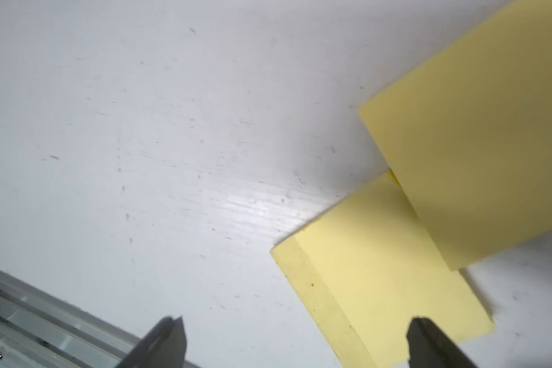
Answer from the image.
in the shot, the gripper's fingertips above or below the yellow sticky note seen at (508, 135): Below.
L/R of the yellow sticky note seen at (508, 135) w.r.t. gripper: Right.
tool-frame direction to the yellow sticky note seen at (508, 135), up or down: Up.
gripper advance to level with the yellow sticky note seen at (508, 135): 5 centimeters.
